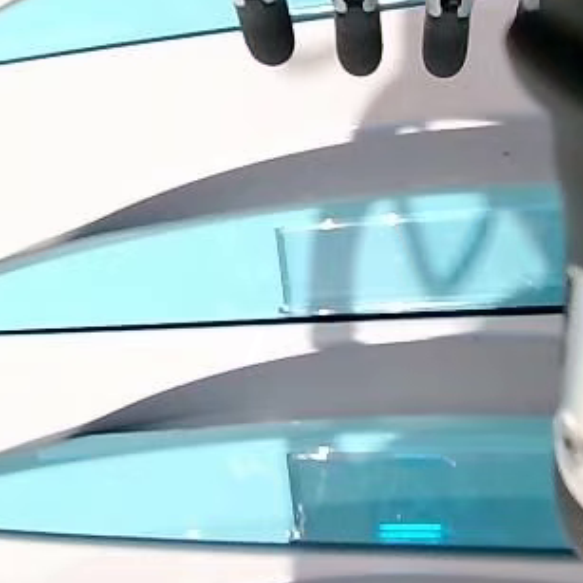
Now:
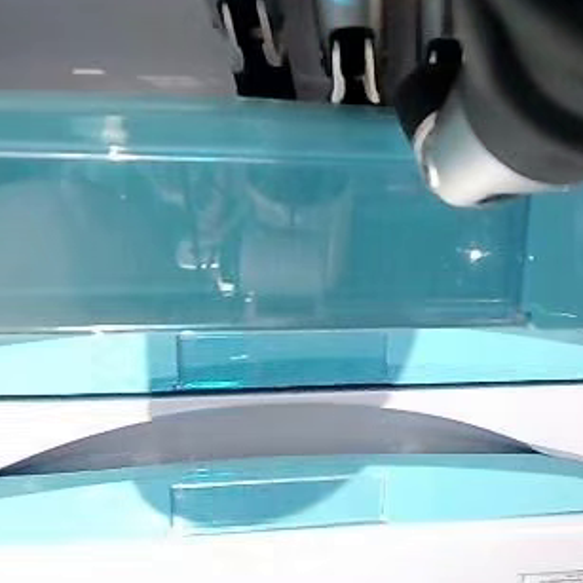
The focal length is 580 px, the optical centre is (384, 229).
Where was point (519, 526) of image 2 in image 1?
out of view
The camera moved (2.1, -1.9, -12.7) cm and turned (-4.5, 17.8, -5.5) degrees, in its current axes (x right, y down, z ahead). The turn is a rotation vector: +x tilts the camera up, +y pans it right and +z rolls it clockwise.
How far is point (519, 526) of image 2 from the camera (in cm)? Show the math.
Same point in image 1: out of view, so can't triangulate
Depth ≈ 27.2 cm
